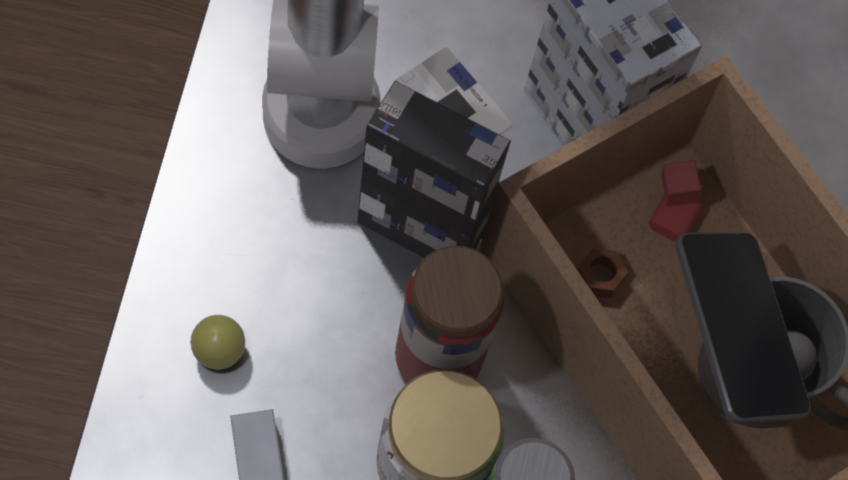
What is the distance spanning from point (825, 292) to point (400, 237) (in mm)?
319

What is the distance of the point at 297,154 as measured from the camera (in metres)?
1.224

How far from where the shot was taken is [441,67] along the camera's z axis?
1.283 metres

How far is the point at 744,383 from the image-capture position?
108.8 centimetres

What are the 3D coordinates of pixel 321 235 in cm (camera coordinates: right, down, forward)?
(-7.8, -0.3, 122.3)

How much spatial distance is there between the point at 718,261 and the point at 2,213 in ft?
4.296

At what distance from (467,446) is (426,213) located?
0.180 meters

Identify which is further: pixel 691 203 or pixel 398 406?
pixel 691 203

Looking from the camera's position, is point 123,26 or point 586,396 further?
point 123,26

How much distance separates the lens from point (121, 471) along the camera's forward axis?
114.5cm

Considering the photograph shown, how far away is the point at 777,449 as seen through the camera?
1185 millimetres

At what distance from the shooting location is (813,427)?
119.3cm

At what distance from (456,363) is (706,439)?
0.696 feet

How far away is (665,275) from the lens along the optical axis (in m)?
1.229

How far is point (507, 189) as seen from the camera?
1.117 m

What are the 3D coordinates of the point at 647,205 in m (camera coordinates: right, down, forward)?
(0.174, -0.027, 1.250)

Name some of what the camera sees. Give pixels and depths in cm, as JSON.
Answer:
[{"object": "box", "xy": [605, 60], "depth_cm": 111.8}, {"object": "charger", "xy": [674, 218], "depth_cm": 122.6}]

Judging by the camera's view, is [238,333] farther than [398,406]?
Yes
